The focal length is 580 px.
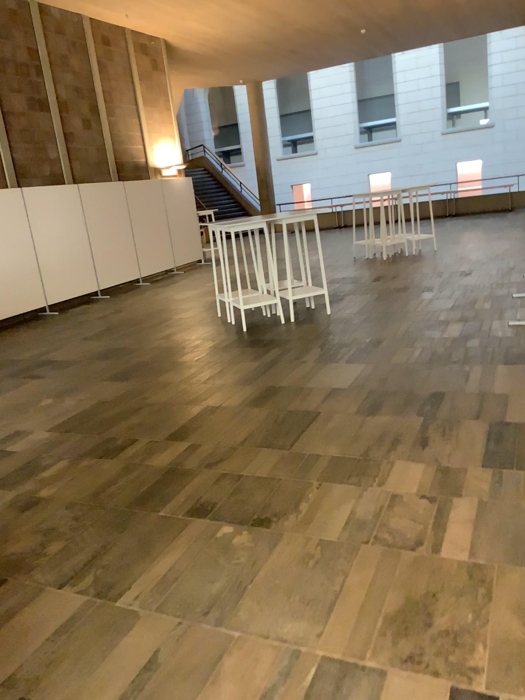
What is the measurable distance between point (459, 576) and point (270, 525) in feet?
2.77

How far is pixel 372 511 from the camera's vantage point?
2.65 m

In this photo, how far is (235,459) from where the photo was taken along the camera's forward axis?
3.33 metres

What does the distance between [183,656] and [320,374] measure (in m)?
2.87

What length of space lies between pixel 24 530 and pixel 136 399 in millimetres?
1743

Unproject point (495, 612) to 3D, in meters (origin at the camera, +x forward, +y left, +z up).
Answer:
(1.97, -0.79, -0.92)

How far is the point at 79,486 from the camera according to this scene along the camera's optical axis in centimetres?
321

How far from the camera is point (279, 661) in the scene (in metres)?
1.88

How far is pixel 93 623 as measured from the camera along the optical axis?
2.15 metres

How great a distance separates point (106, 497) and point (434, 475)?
169cm

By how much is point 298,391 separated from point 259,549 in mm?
1921

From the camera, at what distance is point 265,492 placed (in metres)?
2.93

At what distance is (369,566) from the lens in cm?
229

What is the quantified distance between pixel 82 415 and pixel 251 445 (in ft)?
4.93

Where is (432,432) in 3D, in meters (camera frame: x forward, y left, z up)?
(3.38, -0.99, -0.52)

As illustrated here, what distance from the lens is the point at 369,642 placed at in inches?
75.2

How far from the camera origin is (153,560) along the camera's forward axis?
2480 millimetres

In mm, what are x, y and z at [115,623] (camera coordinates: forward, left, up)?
(2137, 538, -1034)
